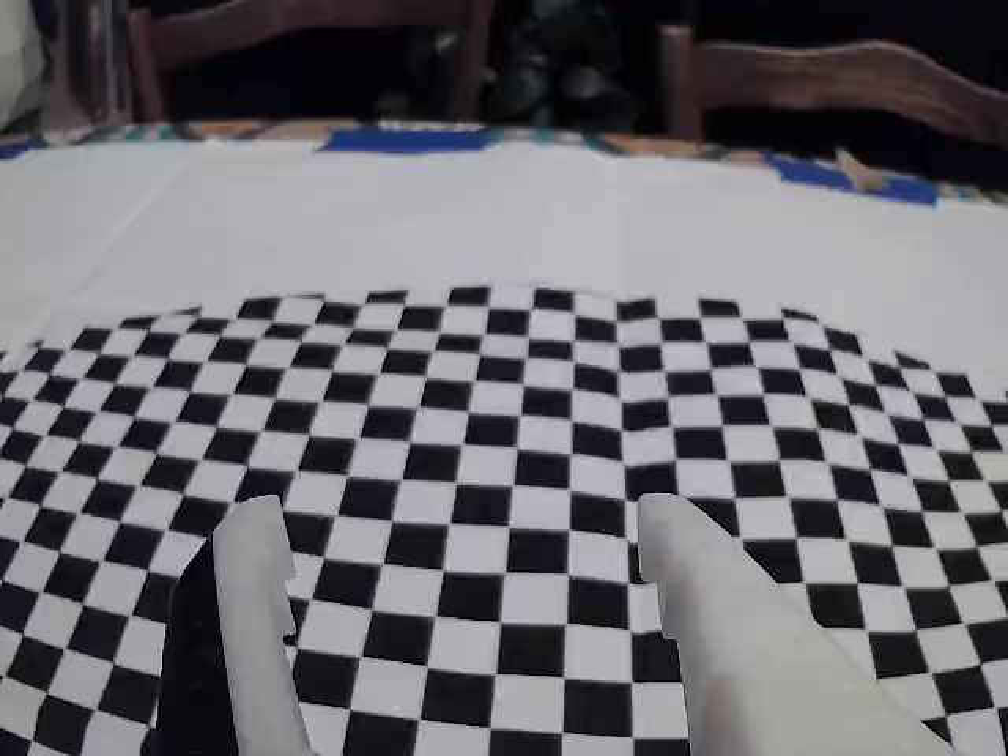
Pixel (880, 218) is 0 millimeters above the work surface.
